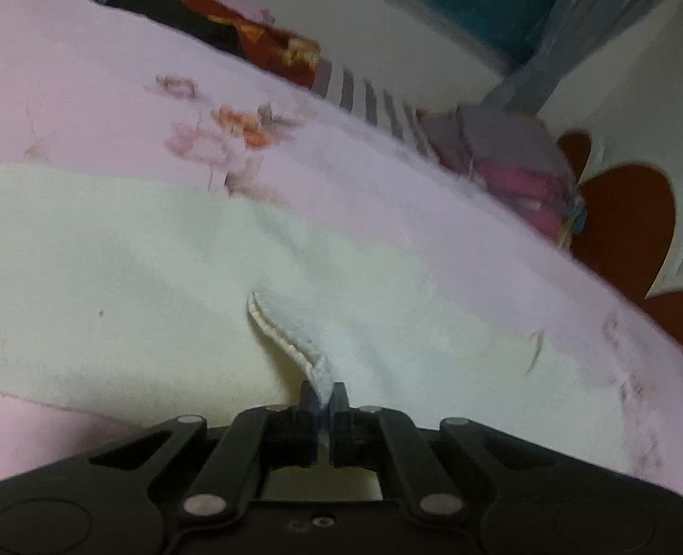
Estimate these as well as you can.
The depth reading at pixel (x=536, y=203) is 1.254 meters.
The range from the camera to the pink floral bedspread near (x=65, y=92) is 0.199 meters.
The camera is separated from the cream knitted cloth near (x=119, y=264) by 0.156 meters.
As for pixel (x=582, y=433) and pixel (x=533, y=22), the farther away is pixel (x=533, y=22).
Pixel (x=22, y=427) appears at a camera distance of 0.095 meters.
